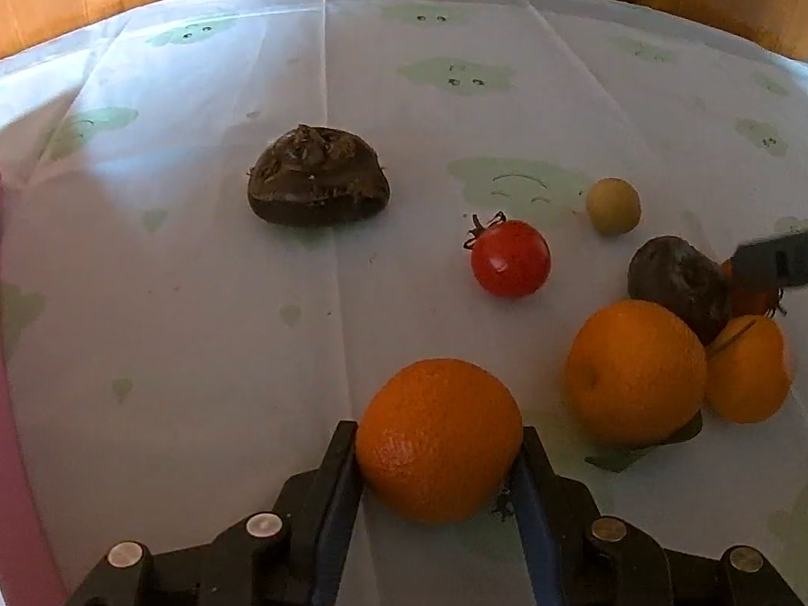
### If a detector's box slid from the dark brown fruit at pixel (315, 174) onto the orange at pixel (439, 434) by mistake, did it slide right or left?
Right

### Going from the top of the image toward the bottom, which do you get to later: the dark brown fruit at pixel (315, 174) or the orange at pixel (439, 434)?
The orange

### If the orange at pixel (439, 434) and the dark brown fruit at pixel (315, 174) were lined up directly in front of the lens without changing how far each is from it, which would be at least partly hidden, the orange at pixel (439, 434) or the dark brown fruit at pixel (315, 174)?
The dark brown fruit

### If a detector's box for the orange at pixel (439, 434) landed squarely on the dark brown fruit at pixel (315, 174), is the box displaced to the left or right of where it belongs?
Left

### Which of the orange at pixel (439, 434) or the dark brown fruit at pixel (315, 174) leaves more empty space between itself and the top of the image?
The orange

